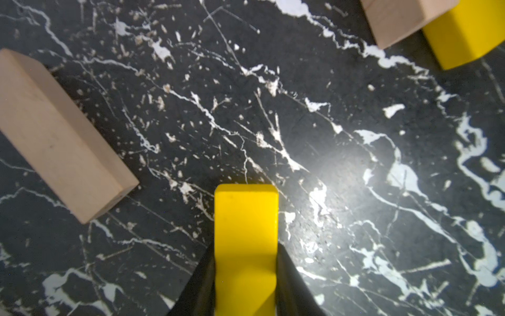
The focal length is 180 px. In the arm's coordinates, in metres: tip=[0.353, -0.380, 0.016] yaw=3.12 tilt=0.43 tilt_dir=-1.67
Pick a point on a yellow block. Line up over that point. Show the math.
Yellow block: at (246, 232)
Going straight down, the gripper lands at: (247, 253)
Gap right in the image ~ -0.001 m
Gap up in the image ~ 0.018 m
Image right, in the arm's axes = (cos(yaw), sin(yaw)) = (cos(3.12), sin(3.12)) = (-1.000, 0.022)
Image up, in the arm's axes = (-sin(yaw), cos(yaw)) = (-0.022, -1.000)
Move = gap right * image right + gap up * image up = -0.001 * (-1.000, 0.022) + 0.018 * (-0.022, -1.000) = (0.001, -0.018) m
New position = tip + move = (0.353, -0.380) + (0.001, -0.018) = (0.354, -0.398) m
Length of the move = sqrt(0.001**2 + (-0.018)**2) = 0.018 m
Lined up before moving (within 0.02 m)? 0.018 < 0.02, so yes
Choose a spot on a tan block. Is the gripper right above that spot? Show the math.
Tan block: at (60, 136)
Going straight down, the gripper lands at: (247, 253)
Gap right in the image ~ -0.081 m
Gap up in the image ~ 0.058 m
Image right, in the arm's axes = (cos(yaw), sin(yaw)) = (cos(3.12), sin(3.12)) = (-1.000, 0.022)
Image up, in the arm's axes = (-sin(yaw), cos(yaw)) = (-0.022, -1.000)
Move = gap right * image right + gap up * image up = -0.081 * (-1.000, 0.022) + 0.058 * (-0.022, -1.000) = (0.080, -0.060) m
New position = tip + move = (0.353, -0.380) + (0.080, -0.060) = (0.433, -0.440) m
Length of the move = sqrt(0.080**2 + (-0.060)**2) = 0.100 m
Lined up (within 0.02 m)? 0.100 >= 0.02, so no
